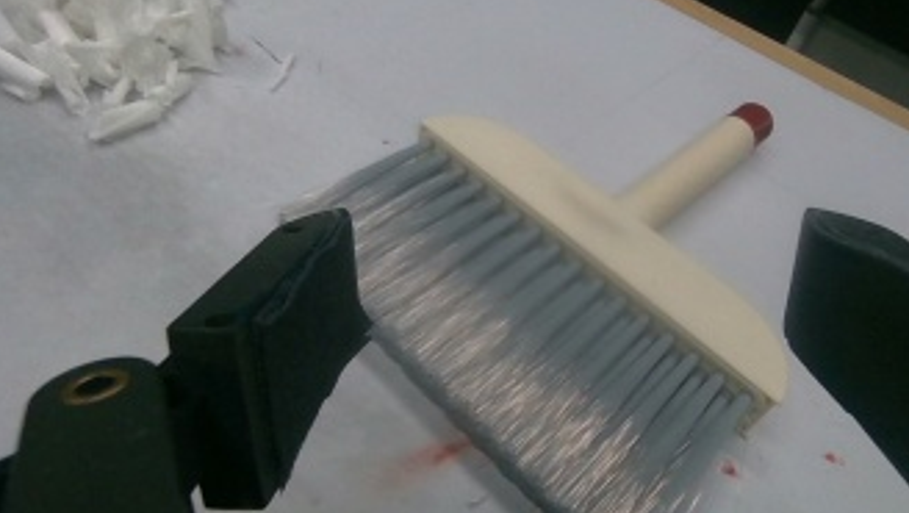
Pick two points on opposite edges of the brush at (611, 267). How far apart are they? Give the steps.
Real size: about 15.2 cm
Opposite edges: (461, 117), (758, 415)
Size in pixels = sqrt((758 - 461)^2 + (415 - 117)^2) = 421 px
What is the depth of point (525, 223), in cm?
21.8
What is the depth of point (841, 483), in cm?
19.3
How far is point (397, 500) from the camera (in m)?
0.156
